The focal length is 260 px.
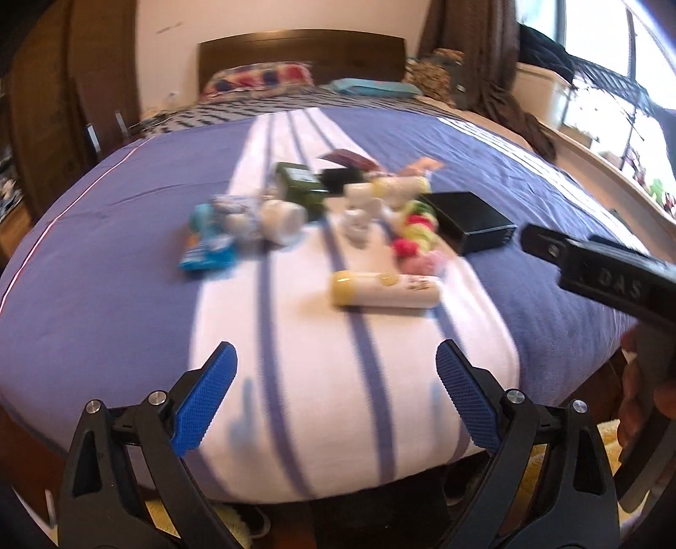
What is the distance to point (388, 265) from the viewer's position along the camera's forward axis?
0.185 meters

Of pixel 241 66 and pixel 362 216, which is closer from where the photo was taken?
pixel 362 216

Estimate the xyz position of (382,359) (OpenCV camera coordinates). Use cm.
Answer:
(2.3, 4.7, 13.4)

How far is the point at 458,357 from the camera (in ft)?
0.305

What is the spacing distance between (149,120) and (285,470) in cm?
201.6

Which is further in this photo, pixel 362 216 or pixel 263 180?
pixel 263 180

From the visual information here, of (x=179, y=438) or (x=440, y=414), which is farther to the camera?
(x=440, y=414)

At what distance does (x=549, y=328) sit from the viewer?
0.149 meters

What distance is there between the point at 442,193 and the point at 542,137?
3.763 feet

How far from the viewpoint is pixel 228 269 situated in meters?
0.183

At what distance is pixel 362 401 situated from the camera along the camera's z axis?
0.121m

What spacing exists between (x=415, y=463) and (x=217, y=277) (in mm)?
188

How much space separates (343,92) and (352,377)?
4.984 feet

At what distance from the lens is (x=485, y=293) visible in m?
0.165

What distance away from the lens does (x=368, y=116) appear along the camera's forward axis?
64.3 cm

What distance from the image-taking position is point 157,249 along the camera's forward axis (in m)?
0.200

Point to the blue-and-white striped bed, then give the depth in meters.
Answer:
(126, 236), 0.217 meters

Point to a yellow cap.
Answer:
(343, 289)

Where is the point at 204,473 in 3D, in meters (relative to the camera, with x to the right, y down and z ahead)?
(-0.080, 0.120, 0.104)

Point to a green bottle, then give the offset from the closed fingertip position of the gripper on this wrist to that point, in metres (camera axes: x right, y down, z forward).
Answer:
[300, 186], offset (-0.035, -0.113, 0.096)

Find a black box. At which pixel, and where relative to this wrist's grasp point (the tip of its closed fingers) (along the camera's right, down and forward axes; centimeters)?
(469,219), offset (10.8, -7.9, 6.4)

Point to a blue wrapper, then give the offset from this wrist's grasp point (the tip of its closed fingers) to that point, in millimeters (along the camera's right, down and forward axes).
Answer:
[206,245], offset (-98, -55, 45)
